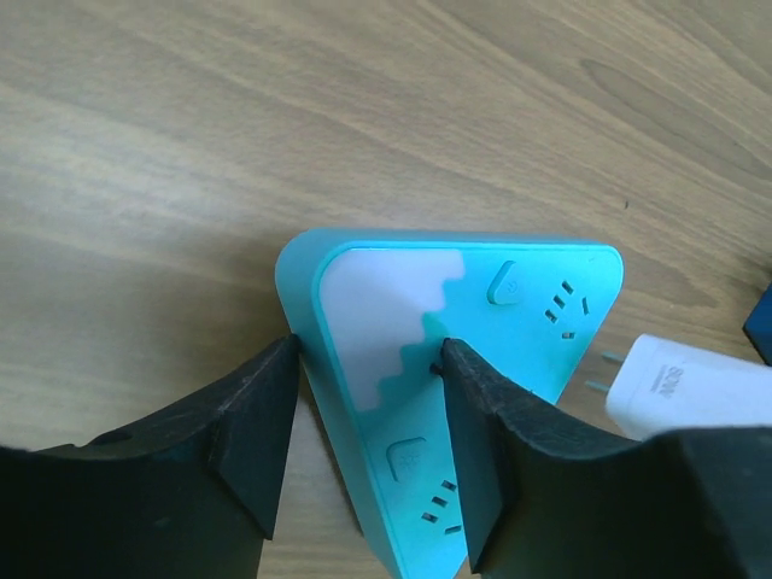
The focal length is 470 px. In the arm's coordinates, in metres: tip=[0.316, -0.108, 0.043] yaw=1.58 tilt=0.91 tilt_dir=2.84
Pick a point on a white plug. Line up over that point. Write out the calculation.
White plug: pixel (671, 385)
Going straight down, the gripper lands at: (370, 347)
Error right in the image ~ 0.083 m
Error up in the image ~ -0.012 m
Image right, in the arm's axes = (cos(yaw), sin(yaw)) = (cos(1.58), sin(1.58)) = (-0.009, 1.000)
Image up, in the arm's axes = (-sin(yaw), cos(yaw)) = (-1.000, -0.009)
Move = error right * image right + error up * image up = 0.083 * (-0.009, 1.000) + (-0.012) * (-1.000, -0.009) = (0.011, 0.083) m
Goal = tip + move = (0.316, -0.108) + (0.011, 0.083) = (0.327, -0.025) m
Distance to move = sqrt(0.011**2 + 0.083**2) = 0.084 m
Already lined up (within 0.02 m)? 0.084 >= 0.02, so no
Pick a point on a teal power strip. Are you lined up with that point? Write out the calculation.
Teal power strip: pixel (374, 298)
Going straight down, the gripper lands at: (370, 347)
Error right in the image ~ -0.006 m
Error up in the image ~ 0.016 m
Image right, in the arm's axes = (cos(yaw), sin(yaw)) = (cos(1.58), sin(1.58)) = (-0.009, 1.000)
Image up, in the arm's axes = (-sin(yaw), cos(yaw)) = (-1.000, -0.009)
Move = error right * image right + error up * image up = -0.006 * (-0.009, 1.000) + 0.016 * (-1.000, -0.009) = (-0.016, -0.006) m
Goal = tip + move = (0.316, -0.108) + (-0.016, -0.006) = (0.300, -0.114) m
Distance to move = sqrt((-0.016)**2 + (-0.006)**2) = 0.017 m
Lined up (within 0.02 m)? 0.017 < 0.02, so yes
